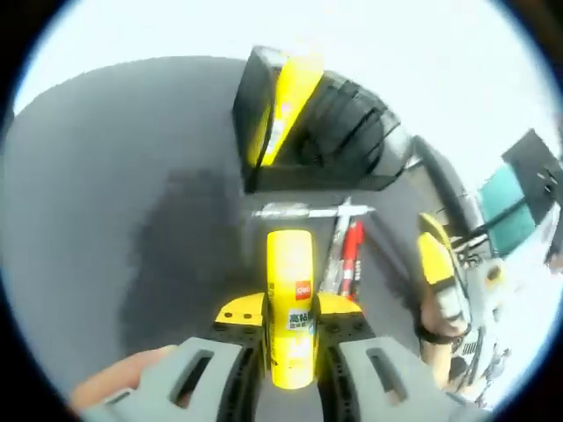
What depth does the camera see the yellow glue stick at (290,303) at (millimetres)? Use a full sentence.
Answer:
Measured from the camera, the yellow glue stick at (290,303) is 97 mm away.
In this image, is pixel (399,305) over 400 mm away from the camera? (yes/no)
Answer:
no
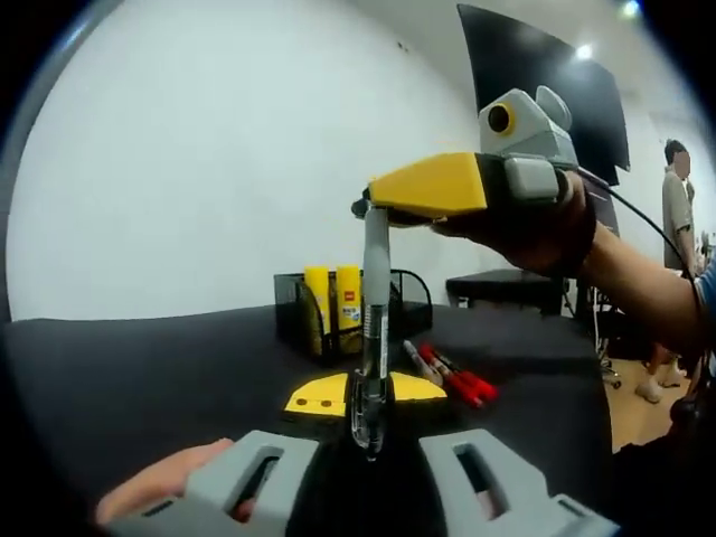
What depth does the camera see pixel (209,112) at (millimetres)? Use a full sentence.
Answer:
Measured from the camera, pixel (209,112) is 421 mm away.
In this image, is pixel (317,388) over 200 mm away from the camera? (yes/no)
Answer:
no
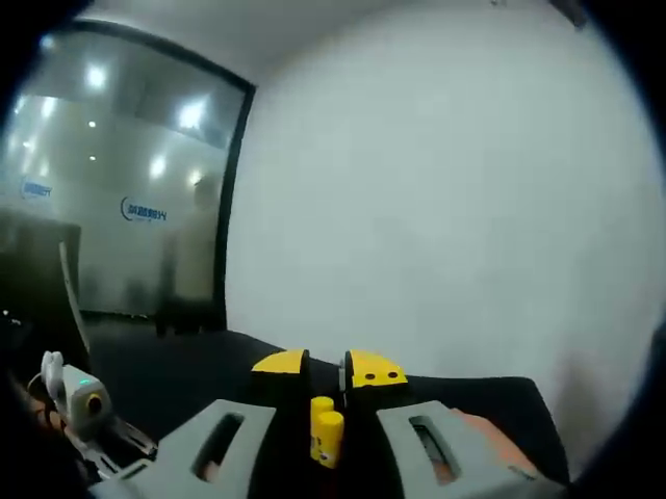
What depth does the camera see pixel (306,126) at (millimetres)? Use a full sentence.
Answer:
Measured from the camera, pixel (306,126) is 803 mm away.
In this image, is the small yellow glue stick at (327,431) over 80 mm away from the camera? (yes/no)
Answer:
yes
